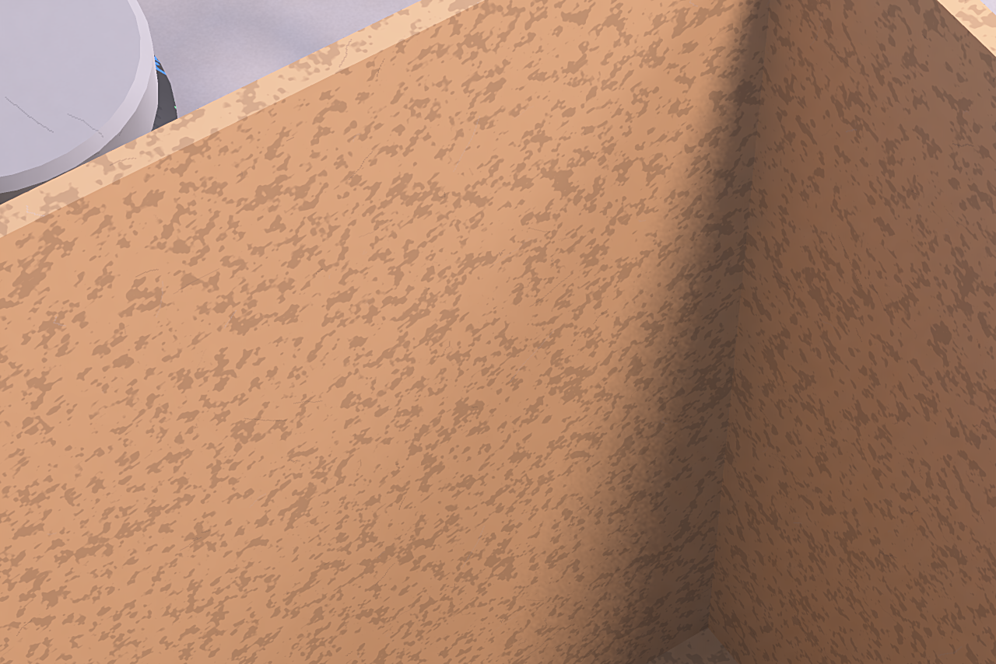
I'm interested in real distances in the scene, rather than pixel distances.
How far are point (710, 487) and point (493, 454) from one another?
7.0 centimetres

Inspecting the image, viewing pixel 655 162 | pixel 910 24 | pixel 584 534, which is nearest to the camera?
pixel 910 24

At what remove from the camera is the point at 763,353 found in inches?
21.18

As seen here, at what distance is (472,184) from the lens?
46.3cm

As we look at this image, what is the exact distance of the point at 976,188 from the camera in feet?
1.468

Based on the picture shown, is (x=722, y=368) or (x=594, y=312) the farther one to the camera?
(x=722, y=368)

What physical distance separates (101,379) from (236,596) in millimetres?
76

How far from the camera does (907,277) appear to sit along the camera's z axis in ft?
1.570

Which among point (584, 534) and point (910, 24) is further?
point (584, 534)

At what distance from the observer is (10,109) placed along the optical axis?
0.541 meters

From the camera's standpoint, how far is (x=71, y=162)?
21.09 inches

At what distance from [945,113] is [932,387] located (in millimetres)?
60

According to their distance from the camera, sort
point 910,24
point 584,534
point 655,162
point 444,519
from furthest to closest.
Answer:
point 584,534, point 444,519, point 655,162, point 910,24

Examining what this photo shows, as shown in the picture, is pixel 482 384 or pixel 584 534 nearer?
pixel 482 384

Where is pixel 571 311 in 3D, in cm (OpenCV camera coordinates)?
(1.2, -0.3, 50.5)

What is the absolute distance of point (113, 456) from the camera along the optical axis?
1.500 feet

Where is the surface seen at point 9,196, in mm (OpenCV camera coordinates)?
(-85, -24, 534)

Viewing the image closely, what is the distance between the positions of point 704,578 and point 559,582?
46 millimetres

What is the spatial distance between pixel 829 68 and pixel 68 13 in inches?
6.15

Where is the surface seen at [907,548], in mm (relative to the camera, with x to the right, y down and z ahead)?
(70, 37, 524)

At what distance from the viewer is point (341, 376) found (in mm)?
479

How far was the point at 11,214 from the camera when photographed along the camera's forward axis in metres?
0.409

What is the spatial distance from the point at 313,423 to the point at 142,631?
0.153ft
